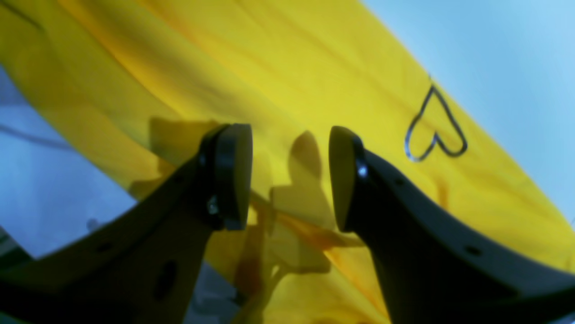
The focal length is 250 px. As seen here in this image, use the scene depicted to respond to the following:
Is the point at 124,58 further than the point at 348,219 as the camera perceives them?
Yes

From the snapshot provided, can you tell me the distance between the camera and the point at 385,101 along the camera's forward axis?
6.41 inches

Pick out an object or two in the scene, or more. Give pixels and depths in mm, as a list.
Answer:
- T-shirt (314, 59): 156 mm

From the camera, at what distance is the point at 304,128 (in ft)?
0.526

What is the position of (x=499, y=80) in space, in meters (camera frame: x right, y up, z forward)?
(0.142, 0.055, 0.164)

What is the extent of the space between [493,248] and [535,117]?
0.589ft

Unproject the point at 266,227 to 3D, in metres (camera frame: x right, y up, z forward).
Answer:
(-0.015, -0.043, 0.166)

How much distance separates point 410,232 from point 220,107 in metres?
0.130

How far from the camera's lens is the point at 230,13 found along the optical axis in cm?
15.0

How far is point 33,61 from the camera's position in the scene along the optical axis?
14.8cm

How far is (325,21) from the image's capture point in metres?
0.152

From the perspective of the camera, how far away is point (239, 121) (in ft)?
0.516

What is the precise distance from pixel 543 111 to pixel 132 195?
287 mm

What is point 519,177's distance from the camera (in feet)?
0.573

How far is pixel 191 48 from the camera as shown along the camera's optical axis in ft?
0.491

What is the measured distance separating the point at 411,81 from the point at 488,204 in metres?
0.105

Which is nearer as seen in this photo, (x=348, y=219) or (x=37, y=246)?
(x=348, y=219)
